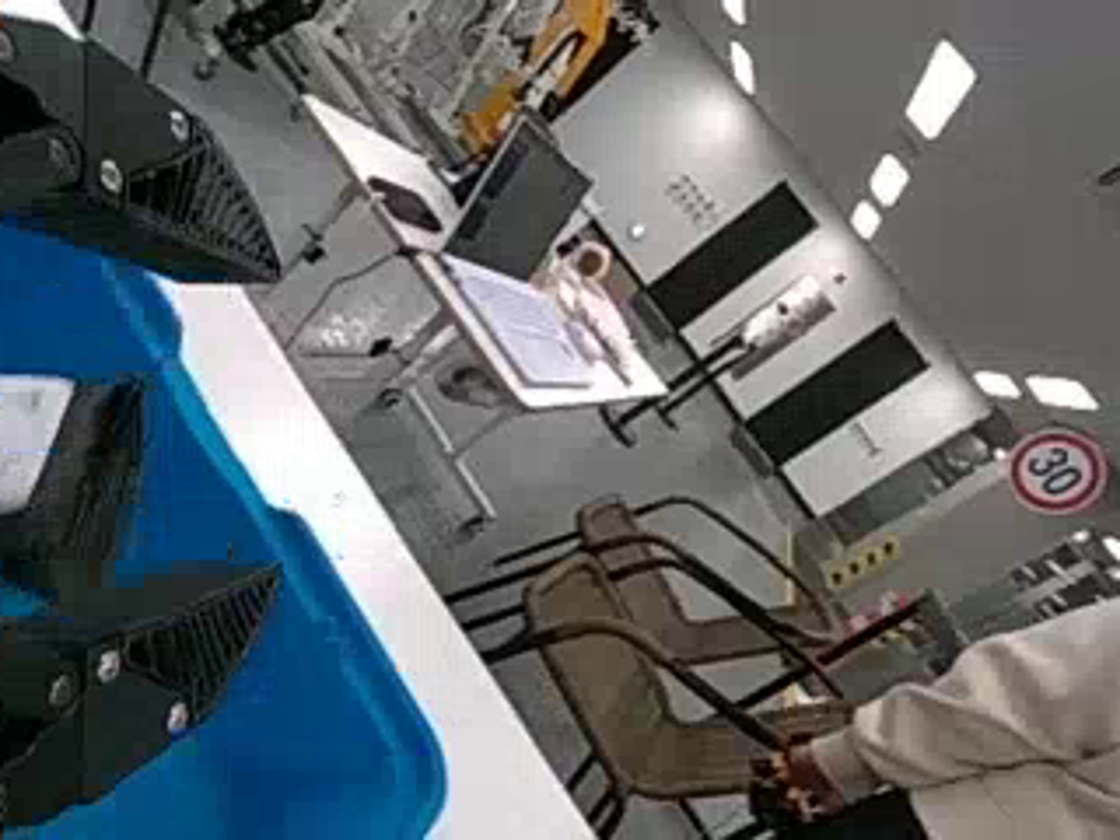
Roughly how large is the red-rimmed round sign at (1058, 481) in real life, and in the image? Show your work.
Actual size ≈ 44.1 cm
Opposite edges: (1058, 432), (1058, 512)
Apparent size = 512 - 432 = 80 px
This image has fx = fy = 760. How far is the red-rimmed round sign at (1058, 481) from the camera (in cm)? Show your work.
Depth = focal length * actual size / apparent size = 760 * 44.1 / 80 = 418.9 cm
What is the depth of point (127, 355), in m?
0.292
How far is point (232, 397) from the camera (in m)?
0.431
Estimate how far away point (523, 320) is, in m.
1.277
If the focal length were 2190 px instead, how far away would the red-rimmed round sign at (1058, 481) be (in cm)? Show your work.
Depth = focal length * actual size / apparent size = 2190 * 44.1 / 80 = 1207.2 cm
